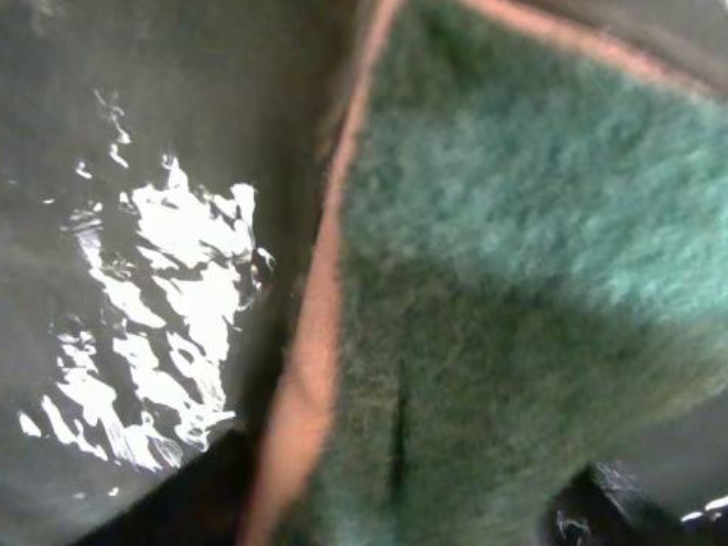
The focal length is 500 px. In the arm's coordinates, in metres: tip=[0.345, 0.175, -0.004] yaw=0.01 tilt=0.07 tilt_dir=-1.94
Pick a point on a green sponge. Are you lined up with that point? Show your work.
Green sponge: at (605, 242)
Going straight down, the gripper lands at: (394, 448)
Error right in the picture ≈ 0.030 m
Error up in the picture ≈ 0.045 m
Picture right, in the arm's axes = (cos(yaw), sin(yaw)) = (cos(0.01), sin(0.01)) = (1.000, 0.010)
Picture up, in the arm's axes = (-sin(yaw), cos(yaw)) = (-0.010, 1.000)
Move = error right * picture right + error up * picture up = 0.030 * (1.000, 0.010) + 0.045 * (-0.010, 1.000) = (0.030, 0.045) m
New position = tip + move = (0.345, 0.175) + (0.030, 0.045) = (0.375, 0.220) m
Length of the move = sqrt(0.030^2 + 0.045^2) = 0.054 m
Lined up (within 0.02 m)? 0.054 >= 0.02, so no
